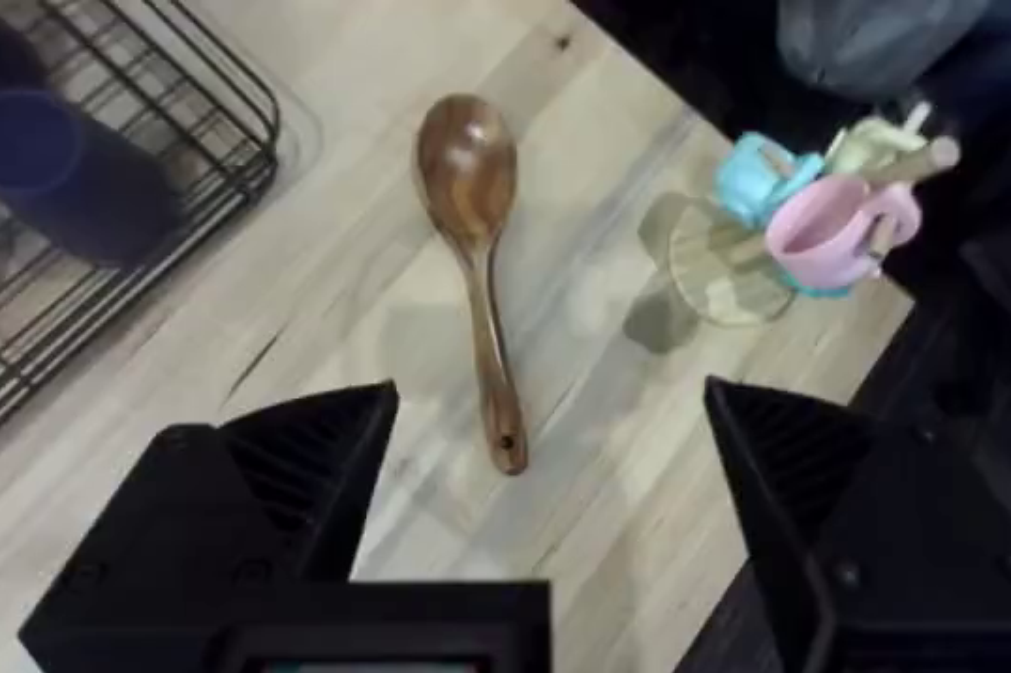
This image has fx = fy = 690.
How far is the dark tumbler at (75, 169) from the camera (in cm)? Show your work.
Actual size ≈ 6.0 cm
Opposite edges: (37, 228), (103, 126)
Size in the image = sqrt((103 - 37)^2 + (228 - 126)^2) = 121 px
Distance from the camera = focal length * actual size / size in the image = 690 * 6.0 / 121 = 34.2 cm
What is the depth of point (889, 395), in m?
1.348
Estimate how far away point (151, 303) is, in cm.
42.5
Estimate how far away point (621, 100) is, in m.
0.501
